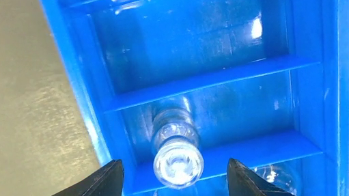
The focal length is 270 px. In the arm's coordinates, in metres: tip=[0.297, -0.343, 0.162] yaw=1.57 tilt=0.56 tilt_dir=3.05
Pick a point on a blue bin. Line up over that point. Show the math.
Blue bin: at (87, 98)
Spot straight below the gripper: (168, 114)
Offset right in the picture ≈ -0.059 m
Offset up in the picture ≈ 0.029 m
Picture right, in the arm's axes = (cos(yaw), sin(yaw)) = (cos(1.57), sin(1.57)) = (0.001, 1.000)
Picture up, in the arm's axes = (-sin(yaw), cos(yaw)) = (-1.000, 0.001)
Move = offset right * picture right + offset up * picture up = -0.059 * (0.001, 1.000) + 0.029 * (-1.000, 0.001) = (-0.029, -0.059) m
New position = tip + move = (0.297, -0.343) + (-0.029, -0.059) = (0.268, -0.402) m
Distance to move = sqrt((-0.029)^2 + (-0.059)^2) = 0.066 m
Already lined up (within 0.02 m)? 0.066 >= 0.02, so no
